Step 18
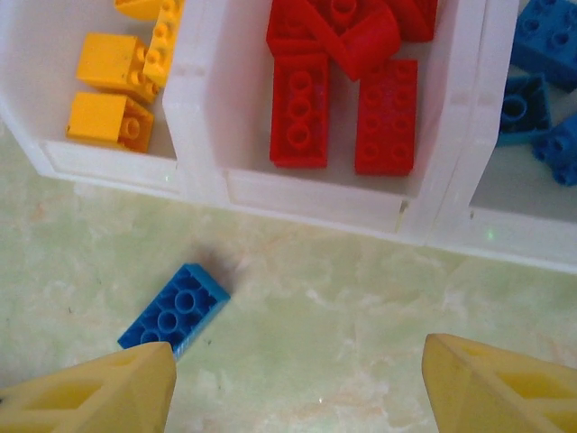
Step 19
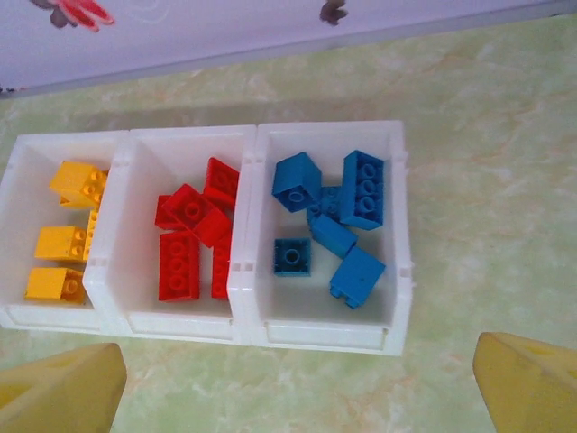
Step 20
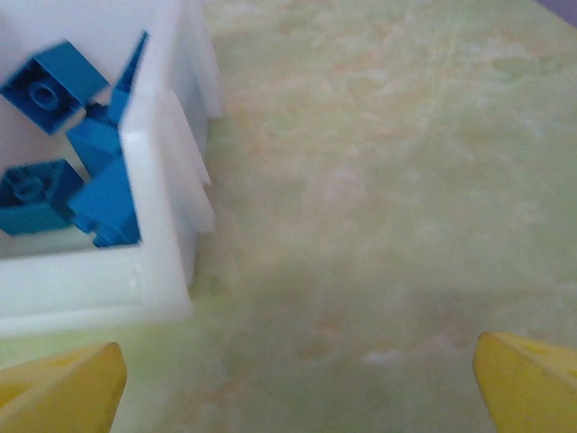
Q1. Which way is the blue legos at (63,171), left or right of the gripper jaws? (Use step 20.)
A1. Left.

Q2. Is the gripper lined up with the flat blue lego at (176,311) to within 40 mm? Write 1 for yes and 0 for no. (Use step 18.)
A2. 0

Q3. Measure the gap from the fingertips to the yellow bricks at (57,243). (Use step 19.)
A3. Roughly 344 mm.

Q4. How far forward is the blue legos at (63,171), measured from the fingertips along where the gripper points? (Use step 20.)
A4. Roughly 104 mm.

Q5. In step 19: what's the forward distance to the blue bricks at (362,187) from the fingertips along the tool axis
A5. Roughly 217 mm.

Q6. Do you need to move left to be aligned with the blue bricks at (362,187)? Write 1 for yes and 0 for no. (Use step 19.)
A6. 0

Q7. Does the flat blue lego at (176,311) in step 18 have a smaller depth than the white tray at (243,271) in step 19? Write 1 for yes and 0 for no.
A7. 1

